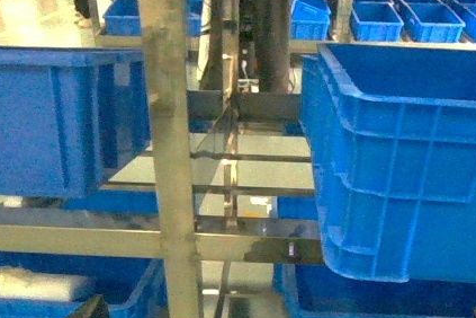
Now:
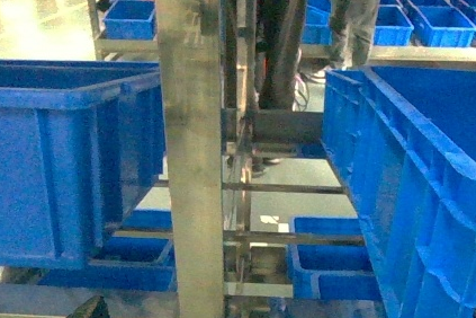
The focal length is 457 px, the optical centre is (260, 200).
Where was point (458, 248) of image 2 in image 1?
[349, 148]
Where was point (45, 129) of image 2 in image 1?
[56, 83]
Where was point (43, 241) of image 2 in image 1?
[54, 174]
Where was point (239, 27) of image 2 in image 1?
[225, 20]
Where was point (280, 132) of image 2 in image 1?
[264, 112]
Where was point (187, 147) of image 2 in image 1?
[162, 86]
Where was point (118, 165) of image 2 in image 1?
[114, 120]
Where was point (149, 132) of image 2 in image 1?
[141, 100]
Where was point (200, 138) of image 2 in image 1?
[172, 79]
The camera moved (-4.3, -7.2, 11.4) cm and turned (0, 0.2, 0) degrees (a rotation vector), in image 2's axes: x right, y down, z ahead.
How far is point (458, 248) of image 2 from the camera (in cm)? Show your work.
Same point in image 1: (349, 148)
Lens distortion: small
Corrected for the turn = (349, 148) rotated by (0, -0.2, 0) degrees = (347, 148)
Shift in x = 347 - 458 = -111 px
Pixels from centre = 347 - 260 = 87 px
Depth = (focal length * move right - pixels from centre * move ahead) / shift = (457 * (-4.3) - 87 * 11.4) / (-111) = (-1965.1 - 991.8) / (-111) = -2956.9 / (-111) = 26.6 cm
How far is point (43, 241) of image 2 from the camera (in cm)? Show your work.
Same point in image 1: (54, 174)
Lens distortion: small
Corrected for the turn = (54, 174) rotated by (0, -0.2, 0) degrees = (52, 174)
Shift in y = 174 - 241 = -67 px
Pixels from centre = 174 - 200 = -26 px
Depth = (focal length * move down - pixels from centre * move ahead) / shift = (457 * (-7.2) - (-26) * 11.4) / (-67) = (-3290.4 - (-296.4)) / (-67) = -2994 / (-67) = 44.7 cm
